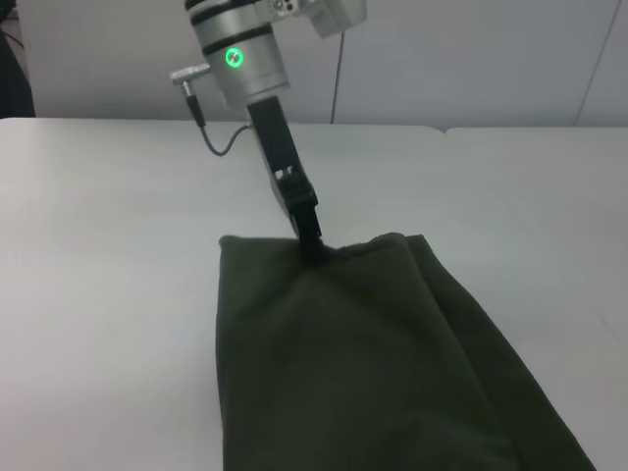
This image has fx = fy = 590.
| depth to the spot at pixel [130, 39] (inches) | 29.8 |
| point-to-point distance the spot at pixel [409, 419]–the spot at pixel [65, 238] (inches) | 13.9 |
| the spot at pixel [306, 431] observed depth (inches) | 15.7 |
